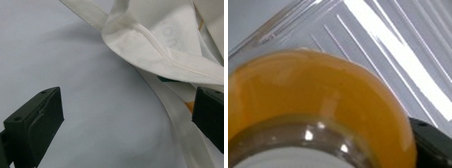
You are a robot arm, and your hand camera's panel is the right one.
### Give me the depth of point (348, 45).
Roughly 21.6 cm.

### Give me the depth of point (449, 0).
Roughly 21.9 cm.

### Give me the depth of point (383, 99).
Roughly 8.4 cm.

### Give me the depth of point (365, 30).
Roughly 21.6 cm.

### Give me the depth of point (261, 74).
Roughly 7.6 cm.

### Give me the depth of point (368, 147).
Roughly 7.7 cm.

